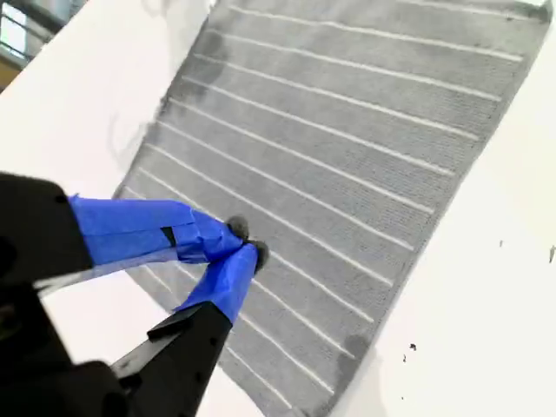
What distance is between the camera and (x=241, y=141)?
1.071ft

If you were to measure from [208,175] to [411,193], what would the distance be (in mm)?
170

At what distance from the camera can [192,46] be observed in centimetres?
38.8

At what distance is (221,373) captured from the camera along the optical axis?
0.280m

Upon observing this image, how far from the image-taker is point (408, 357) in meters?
0.224

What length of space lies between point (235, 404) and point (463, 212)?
0.194 m

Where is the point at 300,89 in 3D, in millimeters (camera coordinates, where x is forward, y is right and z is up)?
(310, 15, 94)

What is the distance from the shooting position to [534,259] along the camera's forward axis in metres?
0.206

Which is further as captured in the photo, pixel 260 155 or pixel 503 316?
pixel 260 155

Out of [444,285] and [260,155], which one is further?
[260,155]

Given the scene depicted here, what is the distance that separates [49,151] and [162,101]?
172 mm

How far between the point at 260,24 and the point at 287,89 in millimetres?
80

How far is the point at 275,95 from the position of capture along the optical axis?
321mm

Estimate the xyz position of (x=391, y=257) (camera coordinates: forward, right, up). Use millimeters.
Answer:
(243, 68, -31)

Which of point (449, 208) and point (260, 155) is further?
point (260, 155)

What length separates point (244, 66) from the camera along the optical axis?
1.139 feet

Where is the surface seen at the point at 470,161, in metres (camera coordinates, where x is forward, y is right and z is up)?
(0.235, 0.113, 0.028)

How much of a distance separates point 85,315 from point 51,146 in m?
0.221

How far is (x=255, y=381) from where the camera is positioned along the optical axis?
0.266 metres

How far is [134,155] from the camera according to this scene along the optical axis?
1.282ft

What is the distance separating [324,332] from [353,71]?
0.610ft
